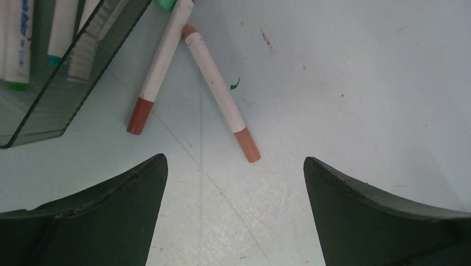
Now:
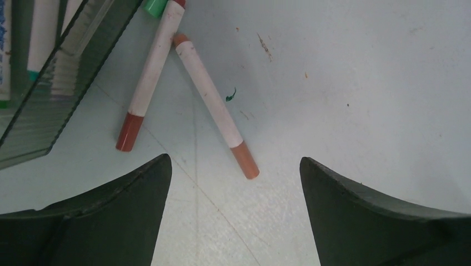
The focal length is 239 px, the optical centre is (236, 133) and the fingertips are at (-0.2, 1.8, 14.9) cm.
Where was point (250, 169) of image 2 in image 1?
[252, 154]
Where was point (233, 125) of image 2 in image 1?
[237, 111]
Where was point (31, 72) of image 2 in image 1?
[51, 57]
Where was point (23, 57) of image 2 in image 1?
[43, 43]
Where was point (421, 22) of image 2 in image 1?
[407, 21]
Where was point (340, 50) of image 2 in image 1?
[335, 44]
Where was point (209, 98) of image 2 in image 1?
[215, 86]
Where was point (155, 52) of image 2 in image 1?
[166, 42]
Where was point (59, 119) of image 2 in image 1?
[74, 102]
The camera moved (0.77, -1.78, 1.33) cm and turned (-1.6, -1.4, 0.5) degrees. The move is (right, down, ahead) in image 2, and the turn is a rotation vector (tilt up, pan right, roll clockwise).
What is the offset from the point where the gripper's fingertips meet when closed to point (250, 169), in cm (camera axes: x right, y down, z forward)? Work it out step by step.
Same point in image 1: (252, 154)
Lens distortion: small
Without the rotation = (252, 154) rotated by (1.6, 1.4, -0.5) degrees = (258, 147)
Parallax in y = 147 - 169 = -22 px
Pixels from centre = 147 - 133 = 14 px
Depth = (focal length * move down - pixels from centre * move ahead) / parallax = (239 * (-1.78) - 14 * 1.33) / (-22) = (-425.42 - 18.62) / (-22) = -444.04 / (-22) = 20.2 cm
Right of the camera = (x - centre x) * depth / focal length = (250 - 236) * 20.2 / 239 = 1.2 cm
Down from the camera = (y - centre y) * depth / focal length = (169 - 133) * 20.2 / 239 = 3.0 cm
Offset = (right, down, depth) - fingertips = (1.2, 3.0, 20.2) - (-0.2, 1.8, 14.9) = (1.4, 1.2, 5.3) cm
If I closed now, would that point be between the fingertips? no
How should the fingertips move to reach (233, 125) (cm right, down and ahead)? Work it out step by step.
Same point in image 1: (237, 111)
Lens distortion: small
Without the rotation = (237, 111) rotated by (1.6, 1.4, -0.5) degrees = (243, 104)
Parallax in y = 104 - 125 = -21 px
Pixels from centre = 104 - 133 = -29 px
Depth = (focal length * move down - pixels from centre * move ahead) / parallax = (239 * (-1.78) - (-29) * 1.33) / (-21) = (-425.42 - (-38.57)) / (-21) = -386.85 / (-21) = 18.4 cm
Right of the camera = (x - centre x) * depth / focal length = (233 - 236) * 18.4 / 239 = -0.2 cm
Down from the camera = (y - centre y) * depth / focal length = (125 - 133) * 18.4 / 239 = -0.6 cm
Offset = (right, down, depth) - fingertips = (-0.2, -0.6, 18.4) - (-0.2, 1.8, 14.9) = (0.0, -2.4, 3.5) cm
If I closed now, would that point be between the fingertips? no
